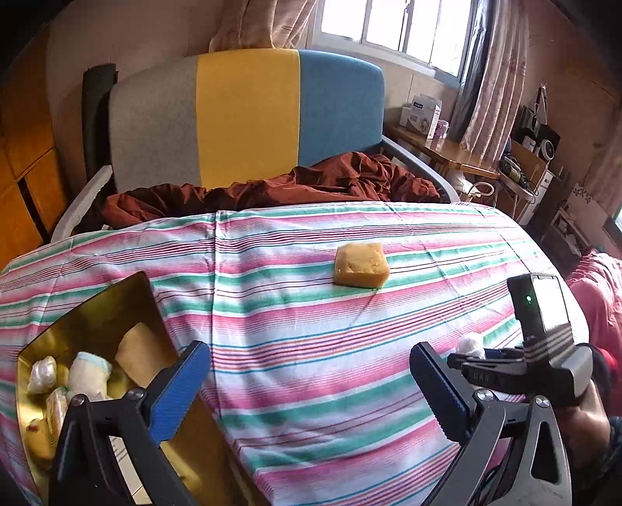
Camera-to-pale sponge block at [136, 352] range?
About 7.1 in
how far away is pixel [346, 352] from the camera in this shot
About 9.9 in
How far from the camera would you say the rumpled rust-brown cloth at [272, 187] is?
About 16.4 in
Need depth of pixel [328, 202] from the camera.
About 18.2 in
